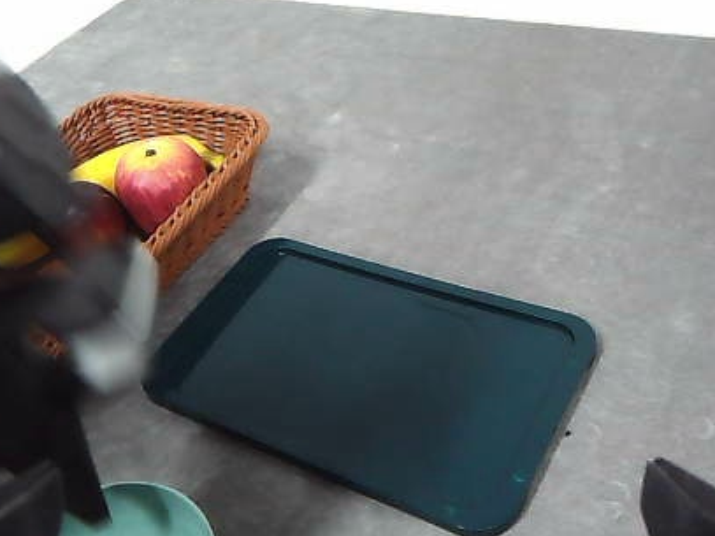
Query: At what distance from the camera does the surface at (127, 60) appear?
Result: 88.4 centimetres.
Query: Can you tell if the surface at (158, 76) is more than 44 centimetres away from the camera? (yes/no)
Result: Yes.
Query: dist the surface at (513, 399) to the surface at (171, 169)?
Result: 29.7 centimetres.
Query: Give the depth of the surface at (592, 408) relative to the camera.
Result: 45.2 centimetres.
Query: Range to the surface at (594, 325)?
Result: 49.6 centimetres.
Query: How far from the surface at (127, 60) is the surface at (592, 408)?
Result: 65.8 centimetres.
